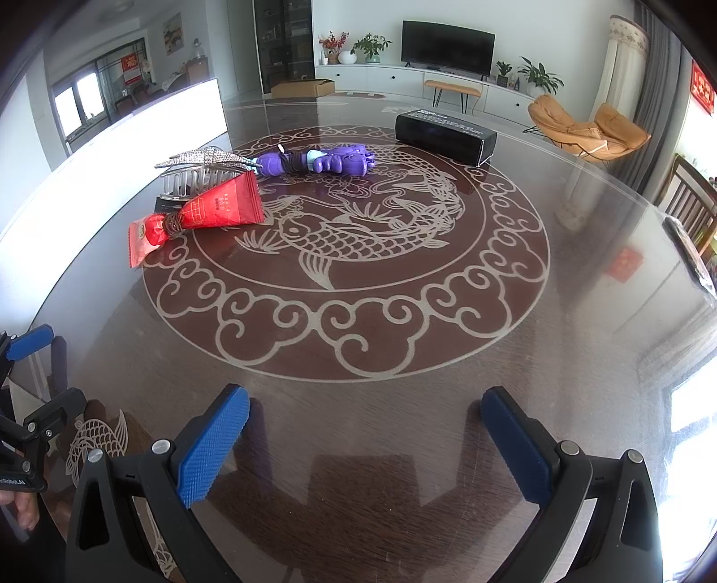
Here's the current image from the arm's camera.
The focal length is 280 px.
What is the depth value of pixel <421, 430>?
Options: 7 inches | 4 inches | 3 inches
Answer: 4 inches
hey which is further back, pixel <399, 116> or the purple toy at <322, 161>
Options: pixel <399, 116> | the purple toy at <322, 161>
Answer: pixel <399, 116>
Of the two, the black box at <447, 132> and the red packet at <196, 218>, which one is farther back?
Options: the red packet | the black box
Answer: the black box
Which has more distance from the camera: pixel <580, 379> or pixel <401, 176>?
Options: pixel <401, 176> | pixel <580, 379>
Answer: pixel <401, 176>
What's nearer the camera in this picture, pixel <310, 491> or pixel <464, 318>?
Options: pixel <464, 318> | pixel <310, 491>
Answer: pixel <310, 491>
